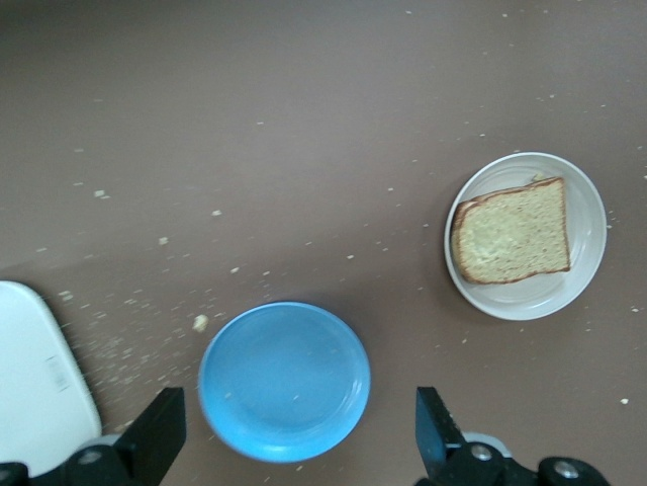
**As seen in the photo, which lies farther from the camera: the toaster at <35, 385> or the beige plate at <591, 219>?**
The beige plate is farther.

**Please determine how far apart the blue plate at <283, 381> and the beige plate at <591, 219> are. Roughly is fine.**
They're about 17 inches apart.

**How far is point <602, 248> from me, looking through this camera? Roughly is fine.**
It's 18 inches away.

